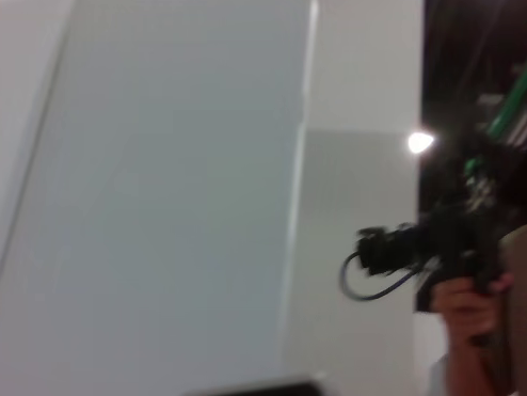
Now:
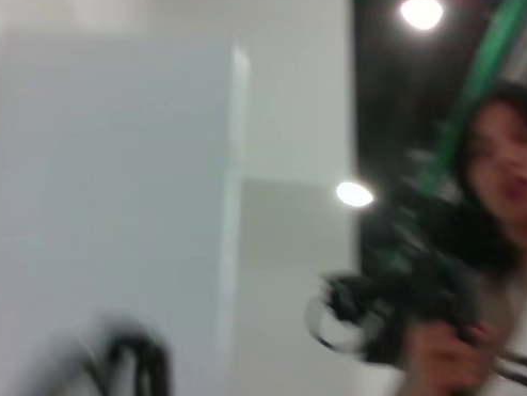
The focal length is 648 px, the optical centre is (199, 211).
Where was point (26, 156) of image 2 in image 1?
[96, 110]
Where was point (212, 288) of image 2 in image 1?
[280, 242]
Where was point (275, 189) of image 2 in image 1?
[340, 140]
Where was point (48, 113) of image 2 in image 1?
[117, 67]
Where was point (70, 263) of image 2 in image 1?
[141, 215]
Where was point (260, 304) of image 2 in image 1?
[323, 256]
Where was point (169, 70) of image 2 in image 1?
[236, 21]
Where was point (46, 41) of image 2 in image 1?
out of view
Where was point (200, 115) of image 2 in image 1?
[268, 67]
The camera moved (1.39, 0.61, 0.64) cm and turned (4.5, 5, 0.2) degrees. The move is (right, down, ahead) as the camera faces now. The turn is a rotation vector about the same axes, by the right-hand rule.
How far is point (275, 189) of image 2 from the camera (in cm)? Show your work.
In image 1: (340, 140)
Lens distortion: small
With the camera's turn undone = (340, 140) rotated by (-4.5, -5, -0.2) degrees = (281, 191)
Shift in x = 281 − 275 = 6 px, too small to triangulate
Depth by eye ≈ 154.9 cm
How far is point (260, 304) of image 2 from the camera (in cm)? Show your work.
In image 1: (323, 256)
Lens distortion: small
With the camera's turn undone = (323, 256) rotated by (-4.5, -5, -0.2) degrees = (266, 306)
Shift in x = 266 − 260 = 6 px, too small to triangulate
Depth by eye ≈ 142.1 cm
